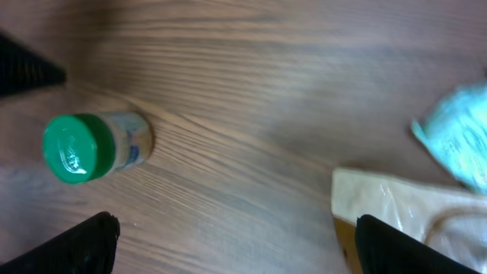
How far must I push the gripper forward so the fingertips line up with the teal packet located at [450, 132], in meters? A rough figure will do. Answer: Roughly 0.10 m
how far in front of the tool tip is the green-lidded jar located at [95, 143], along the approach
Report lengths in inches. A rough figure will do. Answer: Roughly 5 in
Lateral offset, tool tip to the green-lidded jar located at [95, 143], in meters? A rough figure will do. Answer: Left 0.13 m
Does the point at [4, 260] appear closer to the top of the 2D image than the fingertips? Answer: No
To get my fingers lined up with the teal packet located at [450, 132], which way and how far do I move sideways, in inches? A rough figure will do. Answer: Right 6 in
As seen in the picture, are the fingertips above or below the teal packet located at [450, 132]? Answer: Below
